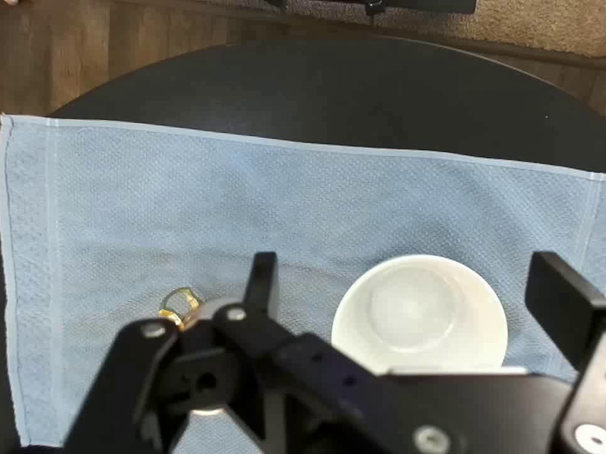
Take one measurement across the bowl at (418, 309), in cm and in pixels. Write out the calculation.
True size ≈ 15.4 cm
Opposite edges: (334, 315), (503, 311)
Size in pixels = √((503 - 334)² + (315 - 311)²) = 169 px
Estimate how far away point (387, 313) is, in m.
0.484
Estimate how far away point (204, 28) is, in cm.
115.6
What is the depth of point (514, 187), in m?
0.458
